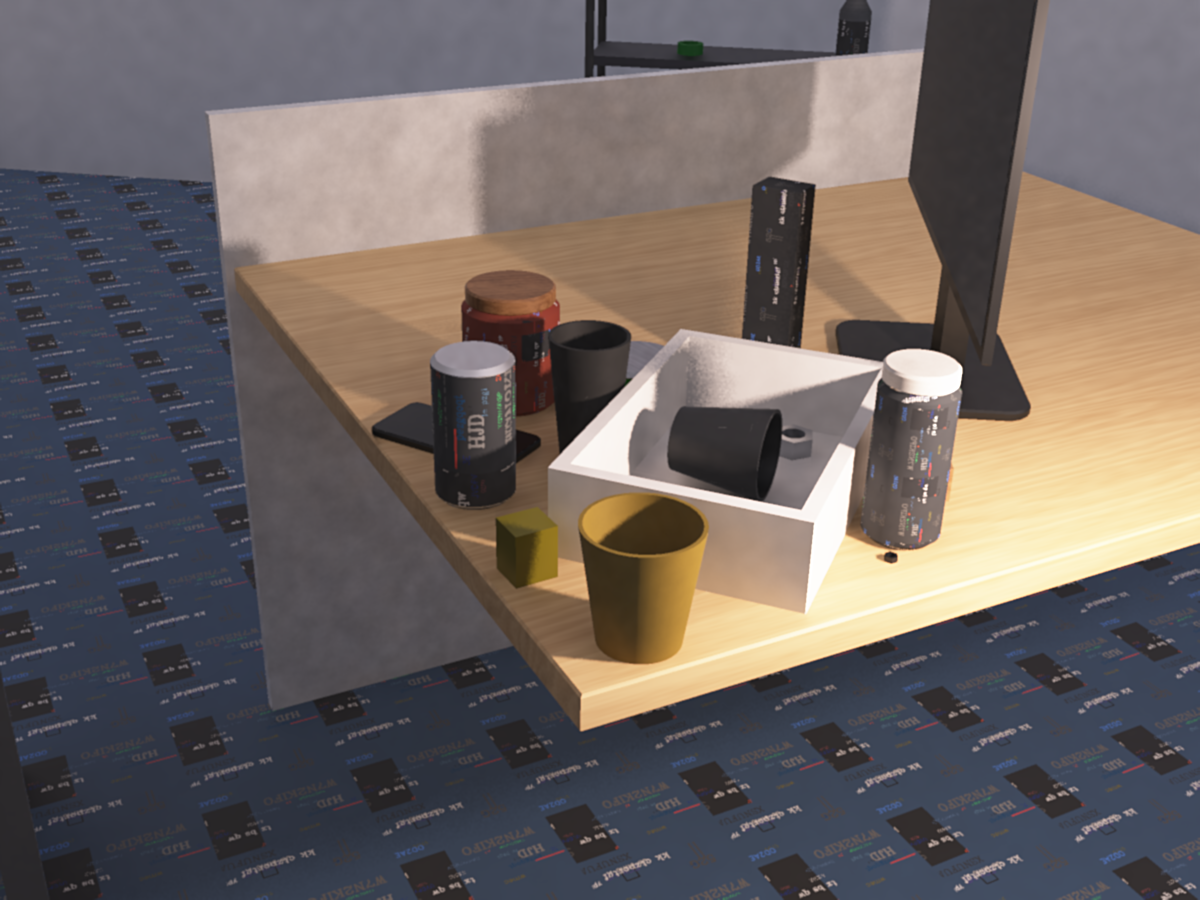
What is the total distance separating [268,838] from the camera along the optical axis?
1.67 meters

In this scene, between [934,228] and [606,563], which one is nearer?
[606,563]

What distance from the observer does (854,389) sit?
1.21 meters

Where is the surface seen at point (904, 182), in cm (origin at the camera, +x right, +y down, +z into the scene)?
(43.8, -38.5, 199.1)

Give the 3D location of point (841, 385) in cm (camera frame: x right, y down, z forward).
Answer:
(21.2, -5.7, 121.4)

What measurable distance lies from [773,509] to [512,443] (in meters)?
0.24

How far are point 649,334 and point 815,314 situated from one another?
195 millimetres

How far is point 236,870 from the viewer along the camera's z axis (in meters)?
1.62

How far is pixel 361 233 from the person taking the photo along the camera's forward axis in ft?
5.46

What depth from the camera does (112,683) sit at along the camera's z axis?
194.0 centimetres

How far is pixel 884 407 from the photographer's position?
3.355 ft

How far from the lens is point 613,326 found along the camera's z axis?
117.1 cm

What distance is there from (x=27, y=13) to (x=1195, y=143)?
3294 millimetres

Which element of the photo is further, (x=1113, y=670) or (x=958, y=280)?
(x=1113, y=670)

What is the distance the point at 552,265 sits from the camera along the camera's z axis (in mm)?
1640

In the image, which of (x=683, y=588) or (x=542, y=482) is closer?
(x=683, y=588)

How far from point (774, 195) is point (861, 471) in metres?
0.29
